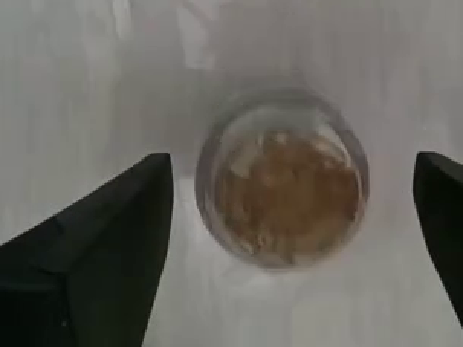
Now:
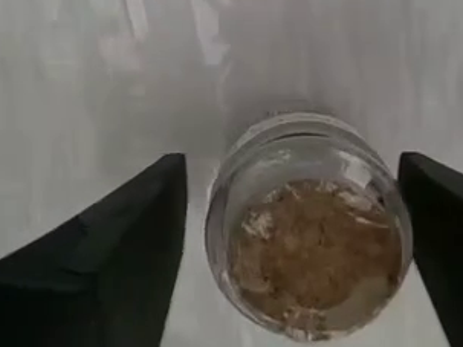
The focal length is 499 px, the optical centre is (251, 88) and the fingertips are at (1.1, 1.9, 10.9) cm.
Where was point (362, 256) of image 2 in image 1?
[326, 194]
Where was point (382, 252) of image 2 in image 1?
[342, 193]
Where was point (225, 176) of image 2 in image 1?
[213, 131]
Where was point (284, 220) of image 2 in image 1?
[263, 161]
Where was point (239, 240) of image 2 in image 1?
[224, 179]
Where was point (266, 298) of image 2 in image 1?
[244, 227]
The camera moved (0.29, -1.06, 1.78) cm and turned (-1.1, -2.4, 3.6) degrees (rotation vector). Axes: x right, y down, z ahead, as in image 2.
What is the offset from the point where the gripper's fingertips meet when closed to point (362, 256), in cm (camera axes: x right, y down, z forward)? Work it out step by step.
Same point in image 1: (326, 194)
Lens distortion: small
Corrected for the turn = (326, 194) rotated by (1.1, 2.4, -3.6) degrees = (353, 179)
Disparity in y = 179 - 256 = -77 px
Pixels from centre = 179 - 88 = 91 px
Depth = (focal length · move down - pixels from centre · move ahead) / disparity = (499 · (-1.06) - 91 · 1.78) / (-77) = (-528.94 - 161.98) / (-77) = -690.92 / (-77) = 9.0 cm
Right of the camera = (x - centre x) · depth / focal length = (362 - 251) · 9.0 / 499 = 2.0 cm
Down from the camera = (y - centre y) · depth / focal length = (256 - 88) · 9.0 / 499 = 3.0 cm
Offset = (right, down, depth) - fingertips = (2.0, 3.0, 9.0) - (1.1, 1.9, 10.9) = (0.9, 1.1, -1.9) cm
Between the fingers? yes
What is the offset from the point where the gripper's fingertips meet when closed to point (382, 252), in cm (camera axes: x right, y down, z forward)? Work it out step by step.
Same point in image 1: (342, 193)
Lens distortion: small
Corrected for the turn = (342, 193) rotated by (1.1, 2.4, -3.6) degrees = (370, 177)
Disparity in y = 177 - 252 = -75 px
Pixels from centre = 177 - 88 = 89 px
Depth = (focal length · move down - pixels from centre · move ahead) / disparity = (499 · (-1.06) - 89 · 1.78) / (-75) = (-528.94 - 158.42) / (-75) = -687.36 / (-75) = 9.2 cm
Right of the camera = (x - centre x) · depth / focal length = (382 - 251) · 9.2 / 499 = 2.4 cm
Down from the camera = (y - centre y) · depth / focal length = (252 - 88) · 9.2 / 499 = 3.0 cm
Offset = (right, down, depth) - fingertips = (2.4, 3.0, 9.2) - (1.1, 1.9, 10.9) = (1.3, 1.1, -1.7) cm
Between the fingers? yes
